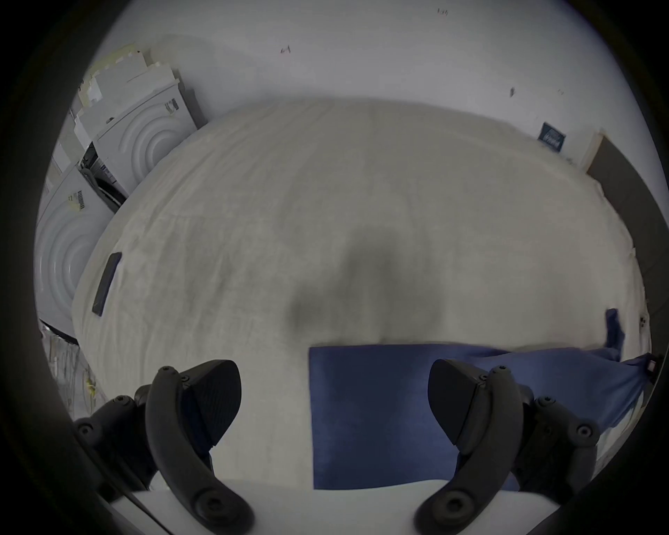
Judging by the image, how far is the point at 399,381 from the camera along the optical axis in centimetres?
15.2

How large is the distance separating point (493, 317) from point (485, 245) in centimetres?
9.6

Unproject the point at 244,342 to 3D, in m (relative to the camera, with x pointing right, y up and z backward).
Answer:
(-0.094, -0.077, -0.183)

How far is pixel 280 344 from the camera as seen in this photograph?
0.179 meters

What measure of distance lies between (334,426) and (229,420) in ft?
0.374

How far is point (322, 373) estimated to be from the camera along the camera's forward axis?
163 mm

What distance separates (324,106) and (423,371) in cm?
74.2

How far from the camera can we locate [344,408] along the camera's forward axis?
14.6 centimetres

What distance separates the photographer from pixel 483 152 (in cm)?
32.6

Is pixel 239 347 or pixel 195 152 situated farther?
pixel 195 152

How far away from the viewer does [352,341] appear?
0.574 ft

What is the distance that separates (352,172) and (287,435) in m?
0.350

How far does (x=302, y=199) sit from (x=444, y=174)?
0.787 feet

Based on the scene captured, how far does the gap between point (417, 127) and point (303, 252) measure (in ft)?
1.453

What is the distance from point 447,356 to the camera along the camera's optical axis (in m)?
0.156

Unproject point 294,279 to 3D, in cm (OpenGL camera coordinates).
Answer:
(-4.3, -1.2, -21.1)

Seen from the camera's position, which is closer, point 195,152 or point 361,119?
point 361,119

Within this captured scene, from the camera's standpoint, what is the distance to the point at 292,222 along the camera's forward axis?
24.9 cm

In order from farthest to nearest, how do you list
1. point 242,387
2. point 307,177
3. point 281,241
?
point 307,177 > point 281,241 > point 242,387

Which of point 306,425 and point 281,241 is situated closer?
point 306,425

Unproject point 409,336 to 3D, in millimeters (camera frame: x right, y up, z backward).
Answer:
(71, -65, -171)

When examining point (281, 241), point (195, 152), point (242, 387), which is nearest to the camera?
point (242, 387)

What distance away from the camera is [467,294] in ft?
0.599
